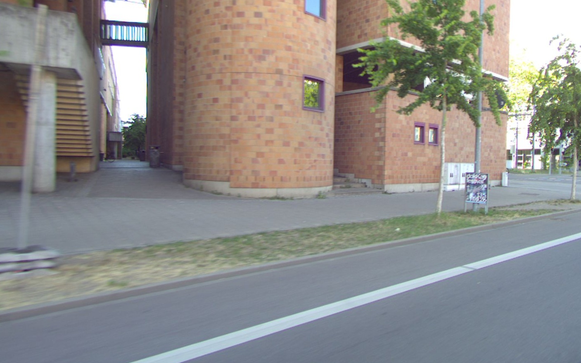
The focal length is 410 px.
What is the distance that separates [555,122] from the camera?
16291mm

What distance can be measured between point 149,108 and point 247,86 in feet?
107

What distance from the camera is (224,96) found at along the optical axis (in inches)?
556

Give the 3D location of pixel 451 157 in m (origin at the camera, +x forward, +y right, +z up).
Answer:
(20.69, 8.34, 1.19)

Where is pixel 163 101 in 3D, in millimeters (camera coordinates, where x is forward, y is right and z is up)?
(24587, -7433, 4536)

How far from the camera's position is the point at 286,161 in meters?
14.3

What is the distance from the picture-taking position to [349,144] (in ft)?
62.6

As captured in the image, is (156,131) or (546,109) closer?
(546,109)

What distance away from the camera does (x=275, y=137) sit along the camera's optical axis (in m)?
14.1

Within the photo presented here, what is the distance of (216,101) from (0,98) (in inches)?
275

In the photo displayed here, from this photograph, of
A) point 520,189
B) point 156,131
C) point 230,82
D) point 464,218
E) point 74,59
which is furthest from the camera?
point 156,131

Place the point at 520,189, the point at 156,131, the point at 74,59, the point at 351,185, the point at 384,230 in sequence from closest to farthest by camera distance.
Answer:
the point at 384,230 → the point at 74,59 → the point at 351,185 → the point at 520,189 → the point at 156,131

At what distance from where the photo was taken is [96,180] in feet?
50.4

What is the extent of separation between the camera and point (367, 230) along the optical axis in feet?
29.8

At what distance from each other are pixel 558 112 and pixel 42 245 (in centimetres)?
1805

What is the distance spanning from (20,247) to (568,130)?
19.1 m

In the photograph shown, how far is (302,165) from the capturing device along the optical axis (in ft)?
47.9

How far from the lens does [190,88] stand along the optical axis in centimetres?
1500

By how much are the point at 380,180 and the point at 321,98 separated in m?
4.71

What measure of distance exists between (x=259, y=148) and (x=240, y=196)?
171cm

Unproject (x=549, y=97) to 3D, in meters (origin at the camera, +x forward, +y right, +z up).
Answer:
(15.87, 10.53, 3.29)

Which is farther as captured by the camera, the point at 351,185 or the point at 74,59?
the point at 351,185

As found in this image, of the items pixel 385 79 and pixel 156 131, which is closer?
pixel 385 79
